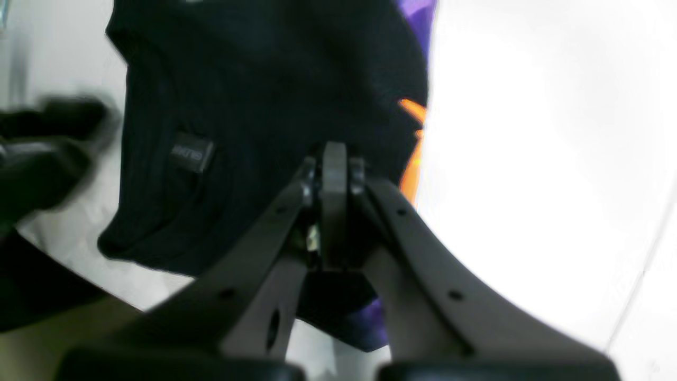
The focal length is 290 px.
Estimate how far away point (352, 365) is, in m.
0.210
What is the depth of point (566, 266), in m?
0.163
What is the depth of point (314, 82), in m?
0.193
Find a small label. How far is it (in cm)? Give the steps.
Location: (193, 148)
Edge pixels: (185, 168), (197, 136)
Size in the image = √((197 − 185)² + (168 − 136)²) = 34 px
Real size ≈ 2.6 cm
Distance from the camera = focal length × real size / size in the image = 290 × 2.6 / 34 = 22.2 cm
